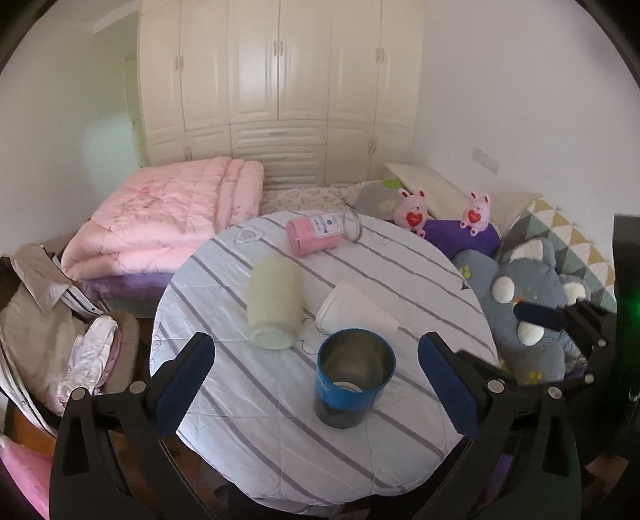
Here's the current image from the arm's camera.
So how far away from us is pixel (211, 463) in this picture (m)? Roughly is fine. around 0.18 m
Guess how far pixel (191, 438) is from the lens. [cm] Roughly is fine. around 21 cm
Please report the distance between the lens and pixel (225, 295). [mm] around 372 mm
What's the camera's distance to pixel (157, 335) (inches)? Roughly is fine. around 12 in
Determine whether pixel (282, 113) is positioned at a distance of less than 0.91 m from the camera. no
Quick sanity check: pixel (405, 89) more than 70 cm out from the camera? yes
